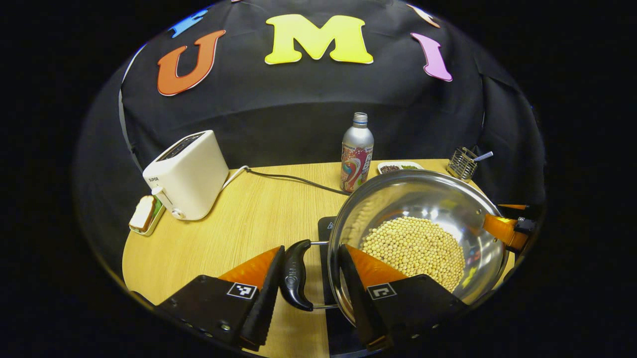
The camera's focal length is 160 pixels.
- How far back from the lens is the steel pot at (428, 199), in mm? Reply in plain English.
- The steel pot at (428, 199) is at a depth of 210 mm.
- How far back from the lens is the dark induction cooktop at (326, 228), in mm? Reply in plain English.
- The dark induction cooktop at (326, 228) is at a depth of 243 mm.
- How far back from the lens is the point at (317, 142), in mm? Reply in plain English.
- The point at (317, 142) is at a depth of 529 mm.
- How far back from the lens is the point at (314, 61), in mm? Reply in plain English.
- The point at (314, 61) is at a depth of 353 mm.
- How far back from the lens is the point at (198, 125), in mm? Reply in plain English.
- The point at (198, 125) is at a depth of 401 mm.
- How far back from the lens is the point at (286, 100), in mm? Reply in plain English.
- The point at (286, 100) is at a depth of 422 mm.
